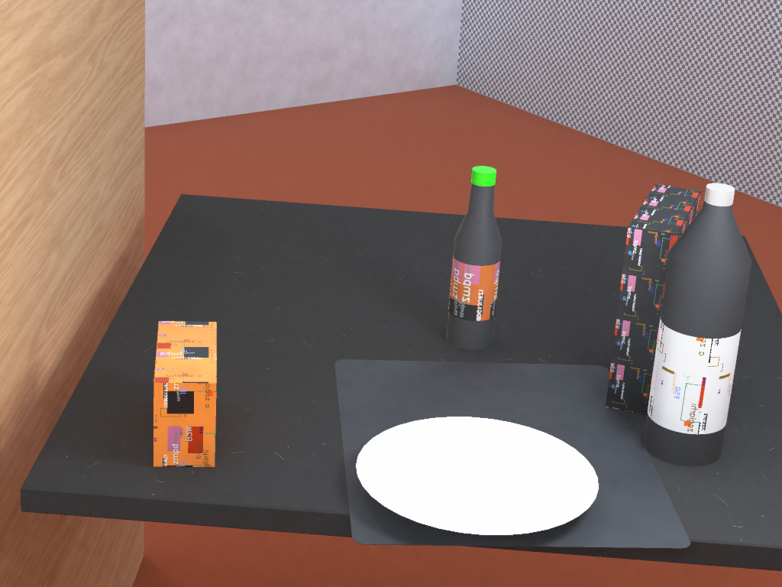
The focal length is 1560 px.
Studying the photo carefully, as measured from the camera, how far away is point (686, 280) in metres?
1.664

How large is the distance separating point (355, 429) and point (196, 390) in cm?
21.9

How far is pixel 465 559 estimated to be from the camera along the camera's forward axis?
2.809 metres

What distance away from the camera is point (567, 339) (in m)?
2.043

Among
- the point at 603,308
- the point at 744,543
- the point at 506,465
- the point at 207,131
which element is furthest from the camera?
the point at 207,131

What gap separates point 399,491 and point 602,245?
866 mm

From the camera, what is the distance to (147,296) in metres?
2.090

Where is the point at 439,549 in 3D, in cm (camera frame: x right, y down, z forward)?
(8.8, 46.3, 283.5)

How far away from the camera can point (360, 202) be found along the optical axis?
15.081 feet

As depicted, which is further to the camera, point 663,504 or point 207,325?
point 207,325

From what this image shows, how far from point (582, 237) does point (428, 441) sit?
2.542 feet

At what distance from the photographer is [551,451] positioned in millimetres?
1713

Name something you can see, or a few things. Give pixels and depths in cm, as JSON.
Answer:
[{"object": "bottle", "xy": [699, 335], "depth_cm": 167.7}]

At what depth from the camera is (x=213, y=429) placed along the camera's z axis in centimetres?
165.0

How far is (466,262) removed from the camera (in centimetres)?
195.4

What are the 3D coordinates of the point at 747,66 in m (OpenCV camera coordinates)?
(1.096, -0.699, 4.808)

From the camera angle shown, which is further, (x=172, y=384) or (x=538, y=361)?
(x=538, y=361)

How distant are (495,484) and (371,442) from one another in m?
0.141
